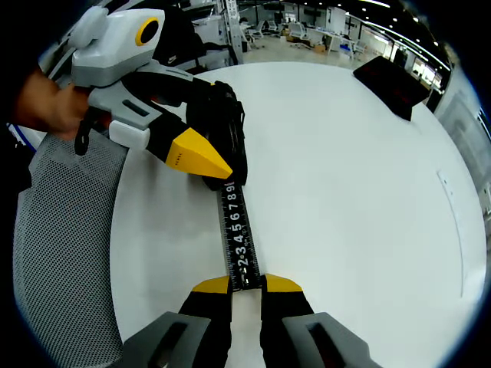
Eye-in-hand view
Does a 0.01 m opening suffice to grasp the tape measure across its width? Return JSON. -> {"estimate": false}
